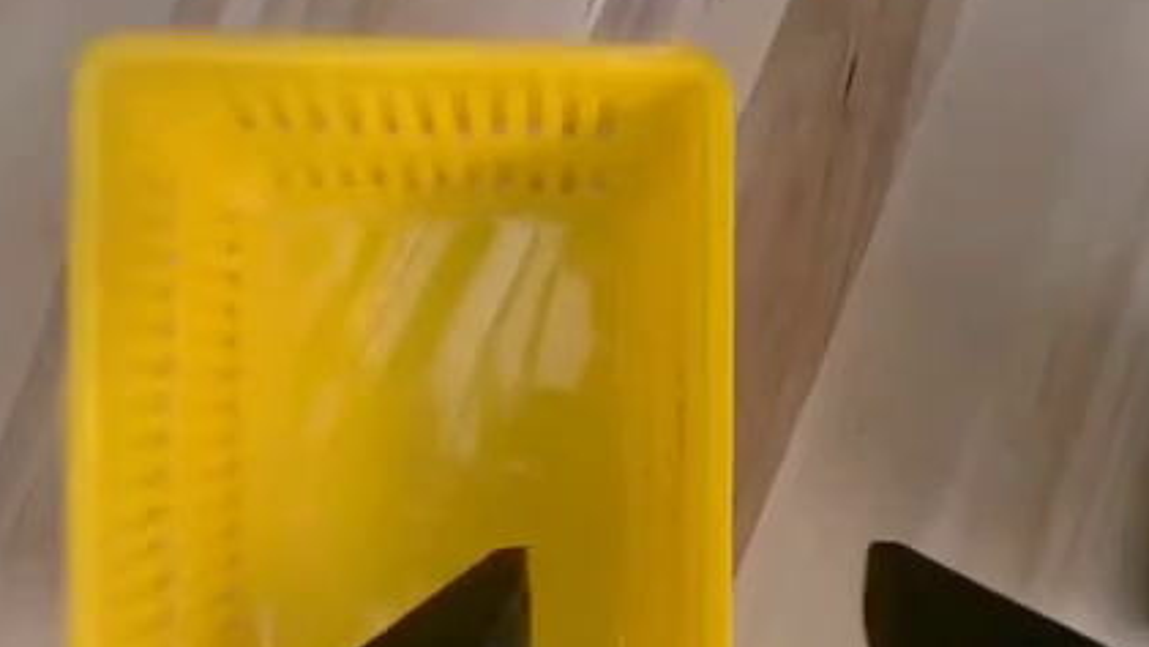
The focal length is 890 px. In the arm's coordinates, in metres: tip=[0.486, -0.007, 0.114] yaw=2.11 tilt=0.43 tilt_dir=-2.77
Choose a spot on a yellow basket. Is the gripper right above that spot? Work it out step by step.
Yellow basket: pixel (388, 348)
Spot straight below the gripper: (629, 536)
Offset right in the picture ≈ -0.060 m
Offset up in the picture ≈ 0.046 m
Picture right, in the arm's axes = (cos(yaw), sin(yaw)) = (cos(2.11), sin(2.11)) = (-0.513, 0.858)
Picture up, in the arm's axes = (-sin(yaw), cos(yaw)) = (-0.858, -0.513)
Move = offset right × picture right + offset up × picture up = -0.060 × (-0.513, 0.858) + 0.046 × (-0.858, -0.513) = (-0.009, -0.075) m
Target = tip + move = (0.486, -0.007) + (-0.009, -0.075) = (0.477, -0.082) m
Distance to move = √((-0.009)² + (-0.075)²) = 0.076 m
Lined up (within 0.02 m)? 0.076 ≥ 0.02, so no
